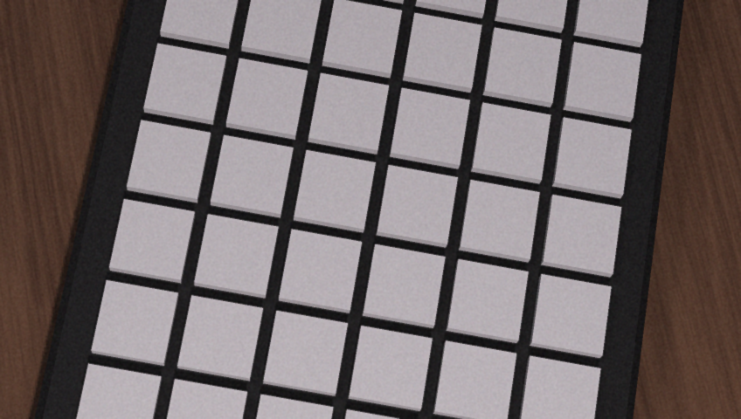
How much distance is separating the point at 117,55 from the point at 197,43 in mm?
19

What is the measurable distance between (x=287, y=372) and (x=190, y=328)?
23mm

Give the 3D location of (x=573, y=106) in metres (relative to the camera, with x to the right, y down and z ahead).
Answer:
(0.047, -0.024, 0.407)

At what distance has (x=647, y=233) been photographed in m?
0.403

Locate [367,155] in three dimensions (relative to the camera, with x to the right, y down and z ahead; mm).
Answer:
(-1, -12, 403)

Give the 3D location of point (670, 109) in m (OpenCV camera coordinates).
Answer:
(0.071, -0.024, 0.414)

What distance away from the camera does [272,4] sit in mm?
409

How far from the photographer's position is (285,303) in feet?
1.286

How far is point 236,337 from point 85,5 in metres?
0.094

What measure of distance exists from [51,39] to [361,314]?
102 mm

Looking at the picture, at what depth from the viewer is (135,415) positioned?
37.9 cm

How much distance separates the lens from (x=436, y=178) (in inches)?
15.73

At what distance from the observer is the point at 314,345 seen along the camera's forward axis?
0.387 meters

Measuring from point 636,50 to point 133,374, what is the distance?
0.460ft

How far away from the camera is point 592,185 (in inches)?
15.83

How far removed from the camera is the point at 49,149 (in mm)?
412

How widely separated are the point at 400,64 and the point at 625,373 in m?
0.088

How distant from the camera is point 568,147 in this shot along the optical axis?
0.404m
